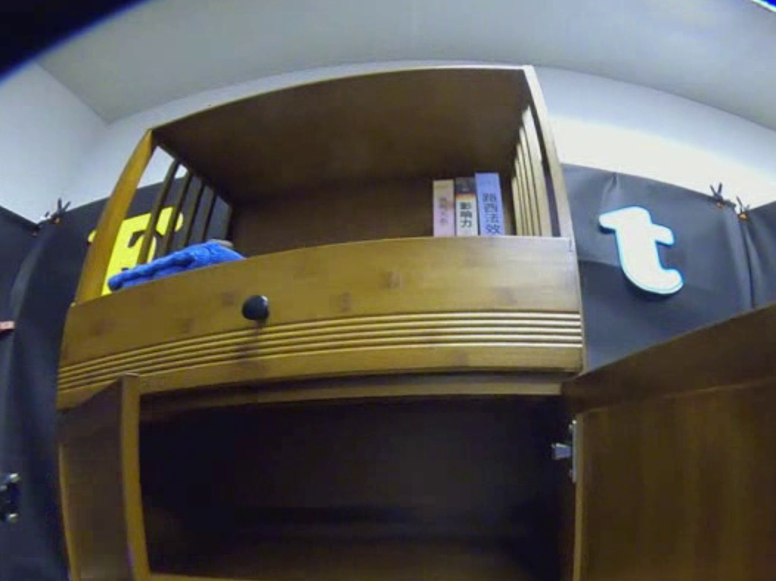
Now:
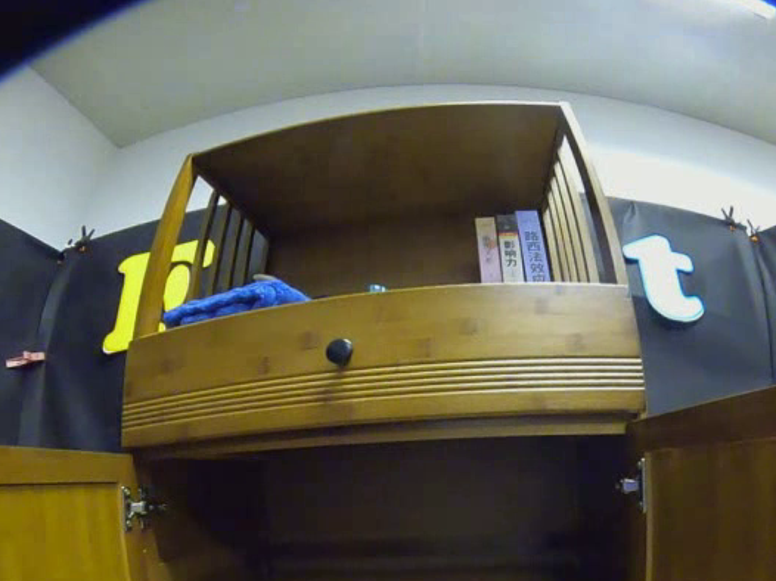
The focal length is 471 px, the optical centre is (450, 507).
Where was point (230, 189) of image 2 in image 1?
[190, 158]
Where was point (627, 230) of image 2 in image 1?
[605, 200]
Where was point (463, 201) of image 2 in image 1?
[427, 167]
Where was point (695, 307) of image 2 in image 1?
[674, 279]
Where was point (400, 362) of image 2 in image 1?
[317, 317]
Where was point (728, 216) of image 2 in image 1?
[716, 192]
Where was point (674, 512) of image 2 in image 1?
[605, 478]
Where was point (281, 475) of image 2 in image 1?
[228, 442]
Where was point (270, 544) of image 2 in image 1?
[217, 513]
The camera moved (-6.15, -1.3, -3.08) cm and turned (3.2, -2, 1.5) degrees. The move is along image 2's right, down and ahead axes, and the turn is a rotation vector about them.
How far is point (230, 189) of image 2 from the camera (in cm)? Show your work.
In image 1: (190, 158)
Lens distortion: too large to triangulate
Depth ≈ 57.9 cm
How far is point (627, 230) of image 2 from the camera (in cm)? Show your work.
In image 1: (605, 200)
Lens distortion: too large to triangulate
Depth ≈ 96.5 cm
